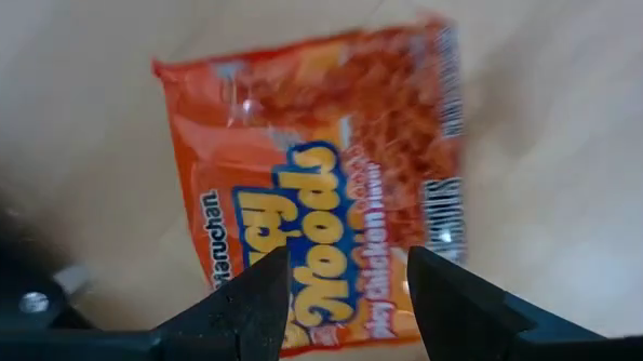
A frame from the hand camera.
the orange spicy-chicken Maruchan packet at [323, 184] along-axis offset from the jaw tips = 1 inch
